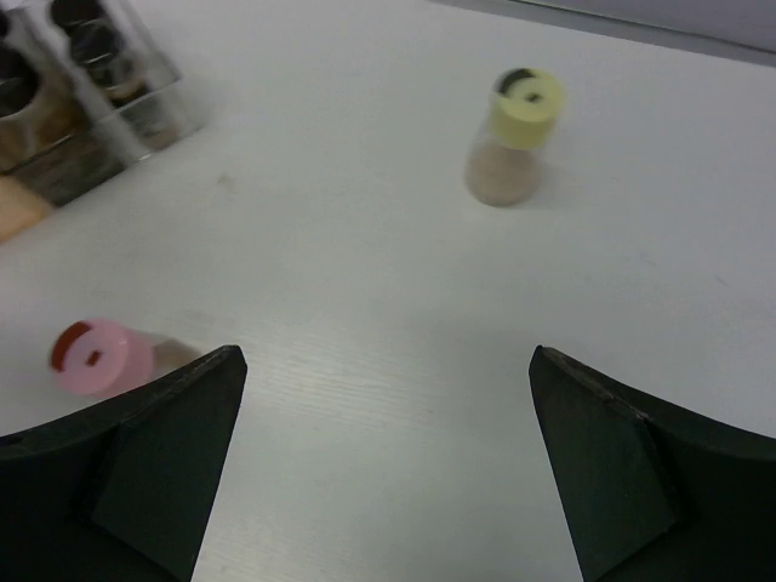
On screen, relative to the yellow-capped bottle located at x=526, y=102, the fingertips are lower.
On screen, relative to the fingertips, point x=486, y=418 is lower.
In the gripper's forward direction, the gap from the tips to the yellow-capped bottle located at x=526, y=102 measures 9.0 in.
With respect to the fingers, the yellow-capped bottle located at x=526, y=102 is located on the right.
